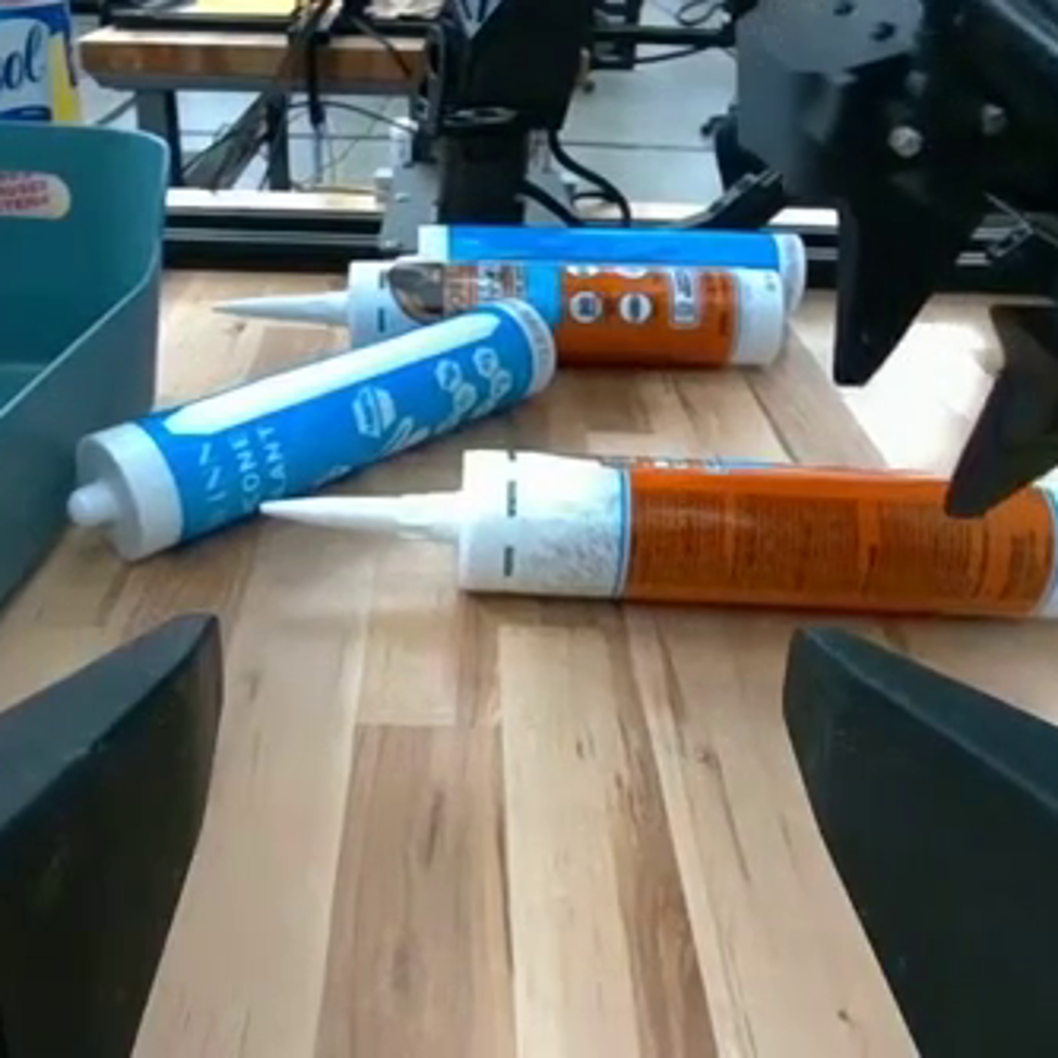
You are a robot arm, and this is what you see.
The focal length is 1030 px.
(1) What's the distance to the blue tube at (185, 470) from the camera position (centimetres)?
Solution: Looks like 36.3 centimetres.
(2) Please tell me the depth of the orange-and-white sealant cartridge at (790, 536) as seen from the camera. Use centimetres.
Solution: 33.4 centimetres or so.
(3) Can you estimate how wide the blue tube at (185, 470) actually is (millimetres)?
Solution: Maybe 43 millimetres.
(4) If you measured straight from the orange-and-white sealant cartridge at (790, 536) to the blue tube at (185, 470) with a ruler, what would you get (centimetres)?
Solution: Roughly 20.7 centimetres in a straight line.
